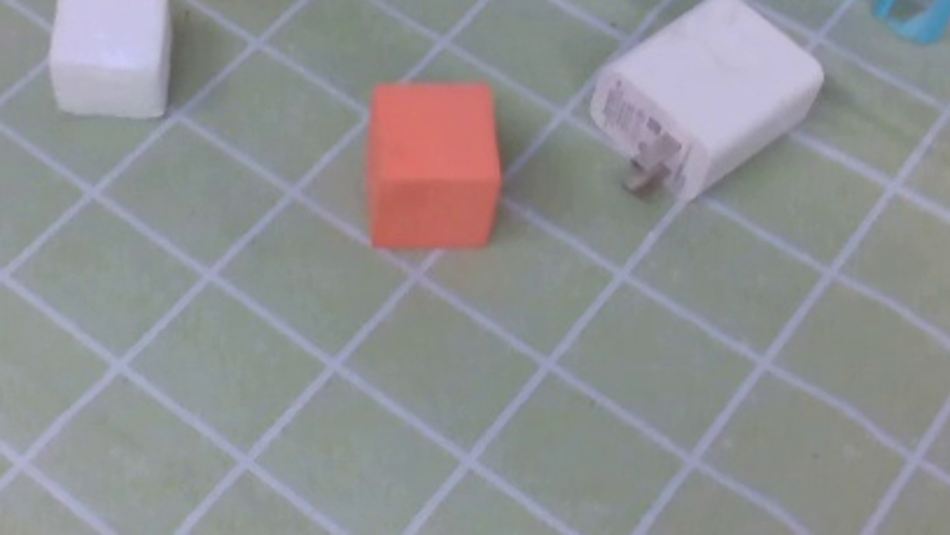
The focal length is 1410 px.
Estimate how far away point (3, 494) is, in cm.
40.4
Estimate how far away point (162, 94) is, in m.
0.464
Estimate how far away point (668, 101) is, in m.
0.445
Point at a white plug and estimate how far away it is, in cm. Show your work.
Location: (708, 89)
Opposite edges: (619, 150), (792, 40)
Size in the image = √((792 − 619)² + (150 − 40)²) = 205 px
Actual size ≈ 6.4 cm
Depth = focal length × actual size ÷ size in the image = 1410 × 6.4 ÷ 205 = 44.0 cm
